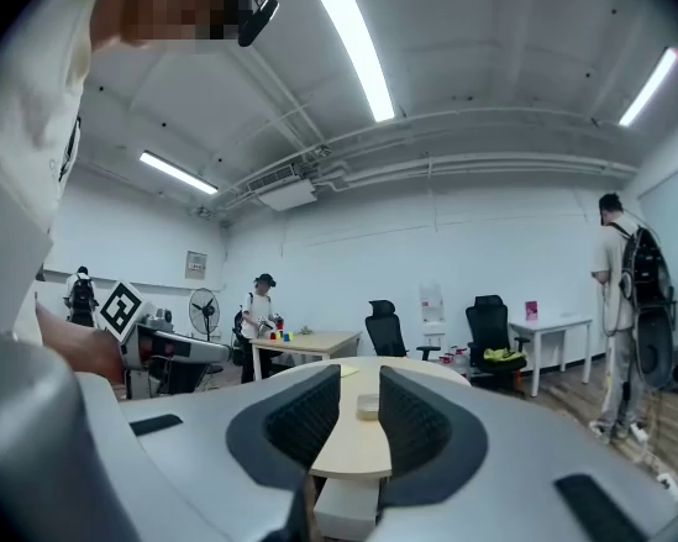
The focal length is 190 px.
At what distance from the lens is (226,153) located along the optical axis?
2.528 metres

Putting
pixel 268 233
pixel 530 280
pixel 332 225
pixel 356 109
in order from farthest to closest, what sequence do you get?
pixel 268 233 → pixel 332 225 → pixel 356 109 → pixel 530 280

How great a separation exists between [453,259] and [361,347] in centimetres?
166.2

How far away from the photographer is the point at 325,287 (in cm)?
284.9

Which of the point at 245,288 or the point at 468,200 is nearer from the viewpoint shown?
the point at 468,200

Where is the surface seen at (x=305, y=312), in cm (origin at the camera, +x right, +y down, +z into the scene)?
(-53.1, 65.9, 290.6)

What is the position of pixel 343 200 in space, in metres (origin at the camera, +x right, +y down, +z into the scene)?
(0.071, -1.174, 3.026)

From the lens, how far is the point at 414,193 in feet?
8.259

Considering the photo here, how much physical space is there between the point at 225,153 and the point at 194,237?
6.575ft

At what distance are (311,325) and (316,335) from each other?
0.544 m

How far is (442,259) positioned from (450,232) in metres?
0.390

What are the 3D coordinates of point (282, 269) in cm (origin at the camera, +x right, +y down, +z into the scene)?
(-101.3, -2.5, 330.1)

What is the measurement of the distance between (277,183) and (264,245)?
1388 millimetres

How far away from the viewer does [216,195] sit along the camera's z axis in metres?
2.933

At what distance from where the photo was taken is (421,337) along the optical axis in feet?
6.875

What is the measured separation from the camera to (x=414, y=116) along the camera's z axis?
152.7 cm

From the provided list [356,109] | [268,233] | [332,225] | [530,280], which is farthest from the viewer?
[268,233]

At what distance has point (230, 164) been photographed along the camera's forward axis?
2.786 metres

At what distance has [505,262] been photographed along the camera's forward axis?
1.819 meters

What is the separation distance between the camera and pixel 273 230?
11.849 feet

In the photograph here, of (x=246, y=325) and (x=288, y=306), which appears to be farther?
(x=288, y=306)

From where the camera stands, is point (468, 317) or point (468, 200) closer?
point (468, 317)

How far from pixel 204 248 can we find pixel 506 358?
541.6cm
